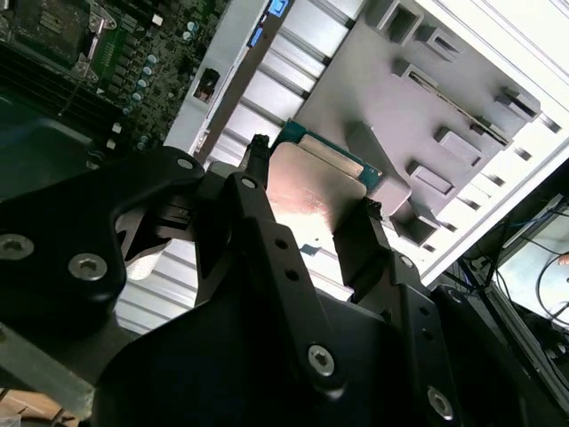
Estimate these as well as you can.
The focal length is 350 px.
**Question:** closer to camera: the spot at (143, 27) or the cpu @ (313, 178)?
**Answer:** the cpu @ (313, 178)

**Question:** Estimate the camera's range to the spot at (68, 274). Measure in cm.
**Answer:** I'd estimate 6.1cm.

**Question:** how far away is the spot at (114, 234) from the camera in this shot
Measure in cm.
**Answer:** It's 7.3cm away.

